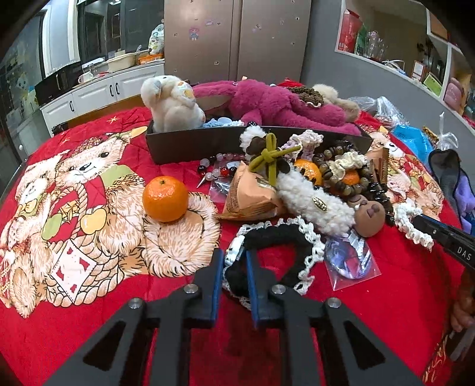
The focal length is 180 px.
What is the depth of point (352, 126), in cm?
21.5
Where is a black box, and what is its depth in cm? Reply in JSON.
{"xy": [193, 144], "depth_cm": 18.1}
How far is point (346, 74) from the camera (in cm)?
68.0
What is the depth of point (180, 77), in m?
0.87
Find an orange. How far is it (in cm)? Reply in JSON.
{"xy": [165, 194], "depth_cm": 13.1}
